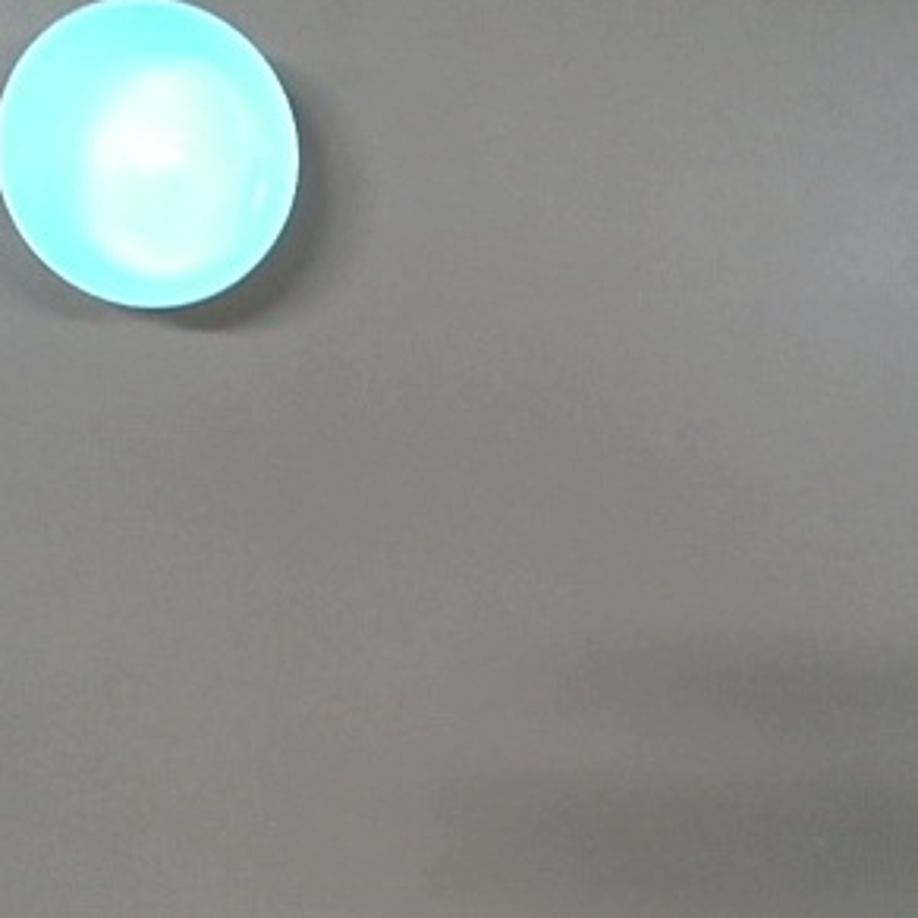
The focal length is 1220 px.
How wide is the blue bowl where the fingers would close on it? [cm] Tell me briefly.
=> 12 cm or so.
